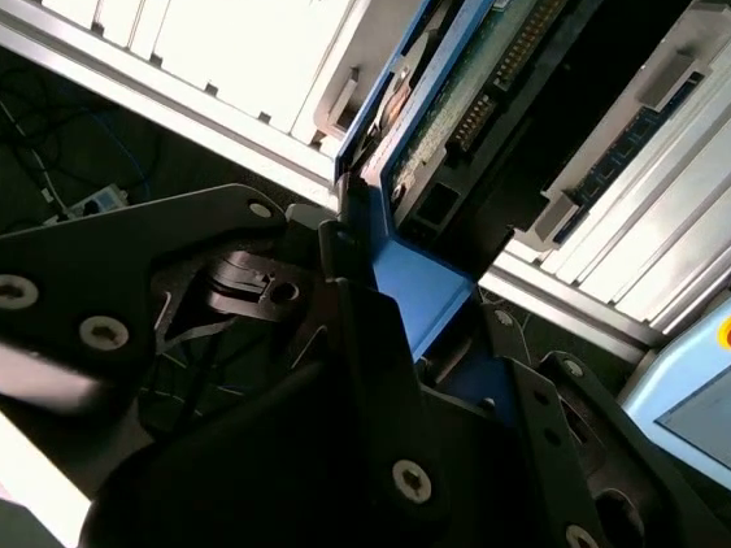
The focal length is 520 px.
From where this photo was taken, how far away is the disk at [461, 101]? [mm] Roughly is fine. 125
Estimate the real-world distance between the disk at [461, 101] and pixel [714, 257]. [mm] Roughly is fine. 389
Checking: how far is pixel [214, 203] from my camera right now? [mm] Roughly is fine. 104
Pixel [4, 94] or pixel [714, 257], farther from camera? pixel [4, 94]
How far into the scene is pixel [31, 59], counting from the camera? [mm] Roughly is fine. 335
